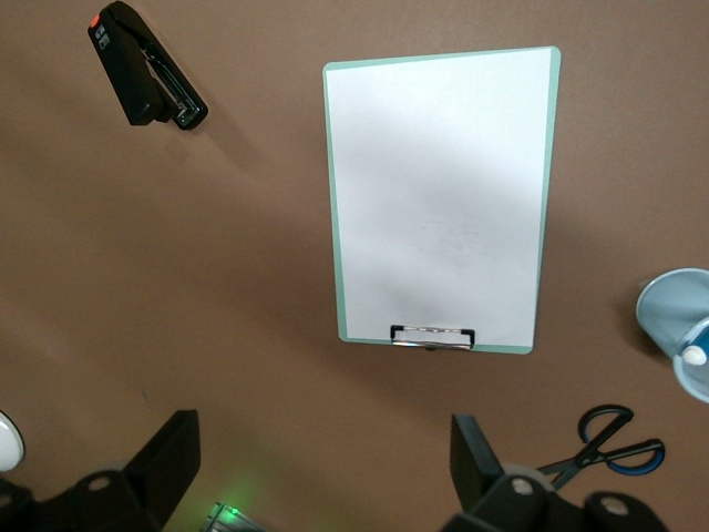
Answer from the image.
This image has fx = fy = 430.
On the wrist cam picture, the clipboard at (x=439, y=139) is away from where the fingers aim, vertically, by 157 mm up.
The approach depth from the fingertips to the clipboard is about 282 mm.
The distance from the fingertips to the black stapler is 429 mm.
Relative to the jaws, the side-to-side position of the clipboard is 95 mm to the right.
